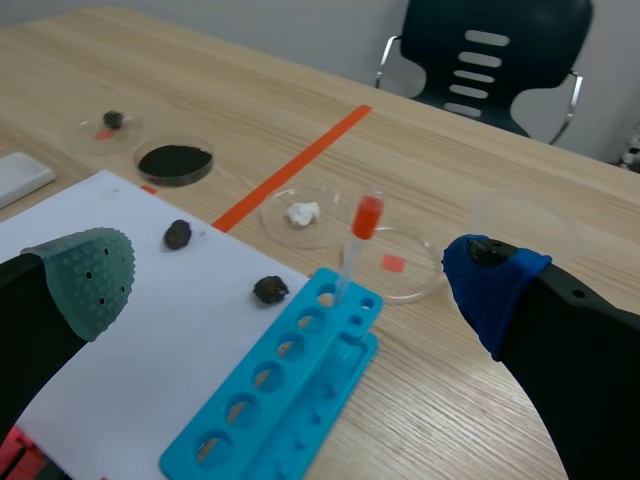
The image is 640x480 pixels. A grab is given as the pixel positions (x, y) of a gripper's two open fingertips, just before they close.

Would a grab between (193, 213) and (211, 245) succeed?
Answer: No

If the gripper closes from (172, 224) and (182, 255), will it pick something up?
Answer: Yes

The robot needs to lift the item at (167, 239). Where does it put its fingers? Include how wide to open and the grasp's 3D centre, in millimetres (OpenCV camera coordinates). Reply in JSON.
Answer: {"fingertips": [[151, 248], [206, 228]], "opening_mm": 54, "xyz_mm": [-141, 1, 375]}

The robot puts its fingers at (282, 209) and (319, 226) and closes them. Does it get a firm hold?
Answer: Yes

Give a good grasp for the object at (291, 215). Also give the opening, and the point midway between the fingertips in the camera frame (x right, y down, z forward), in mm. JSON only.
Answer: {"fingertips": [[288, 235], [316, 199]], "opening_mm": 63, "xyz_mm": [-24, -22, 409]}

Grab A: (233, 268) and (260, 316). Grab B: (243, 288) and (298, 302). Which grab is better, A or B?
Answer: B

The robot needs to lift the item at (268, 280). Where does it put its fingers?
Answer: [[255, 280], [285, 308]]

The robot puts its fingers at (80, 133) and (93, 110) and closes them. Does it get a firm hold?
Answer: No

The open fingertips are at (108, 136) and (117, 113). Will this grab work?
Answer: Yes

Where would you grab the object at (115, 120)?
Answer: [[95, 123], [132, 125]]

